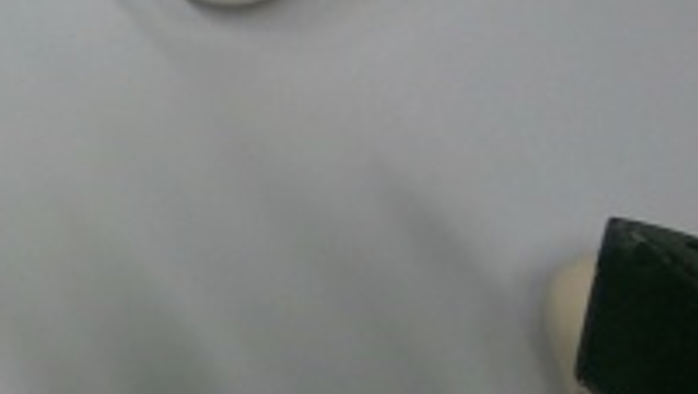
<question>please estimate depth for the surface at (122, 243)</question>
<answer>approx. 0.195 m</answer>
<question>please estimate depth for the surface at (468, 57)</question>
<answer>approx. 0.243 m</answer>
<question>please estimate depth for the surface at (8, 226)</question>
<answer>approx. 0.190 m</answer>
